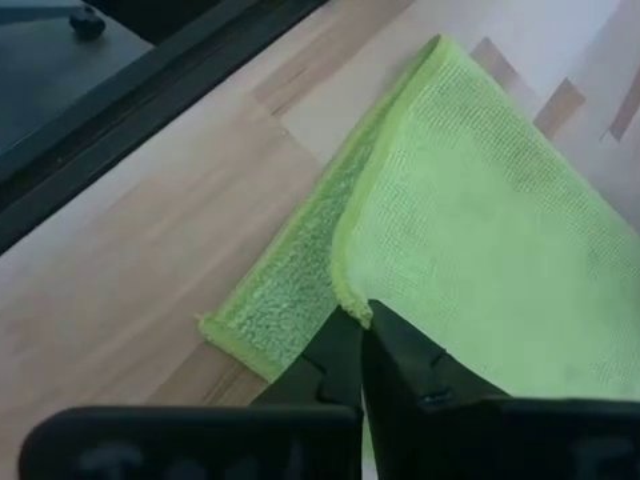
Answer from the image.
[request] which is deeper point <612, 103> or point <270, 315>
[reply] I think point <612, 103>.
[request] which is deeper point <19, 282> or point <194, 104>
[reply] I think point <194, 104>.
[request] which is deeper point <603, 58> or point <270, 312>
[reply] I think point <603, 58>.
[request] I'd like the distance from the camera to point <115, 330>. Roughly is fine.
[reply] It's 12 cm away.
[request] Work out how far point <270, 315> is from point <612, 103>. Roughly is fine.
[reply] I get 21 cm.
